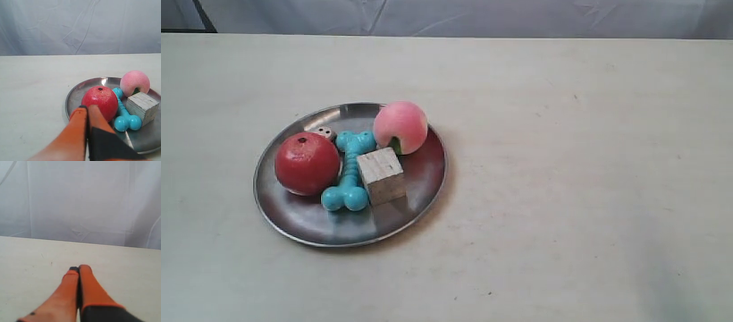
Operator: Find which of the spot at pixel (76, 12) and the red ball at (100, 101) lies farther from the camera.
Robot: The spot at pixel (76, 12)
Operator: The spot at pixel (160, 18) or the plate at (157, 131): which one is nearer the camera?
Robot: The plate at (157, 131)
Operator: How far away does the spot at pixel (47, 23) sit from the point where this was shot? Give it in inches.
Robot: 29.8 inches
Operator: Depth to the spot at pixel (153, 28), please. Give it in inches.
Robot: 32.3 inches
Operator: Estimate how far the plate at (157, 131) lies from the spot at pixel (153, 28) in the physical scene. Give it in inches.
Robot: 25.1 inches
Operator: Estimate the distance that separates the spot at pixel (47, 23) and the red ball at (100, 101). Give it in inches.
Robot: 21.8 inches
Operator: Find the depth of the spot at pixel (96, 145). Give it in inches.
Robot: 2.8 inches
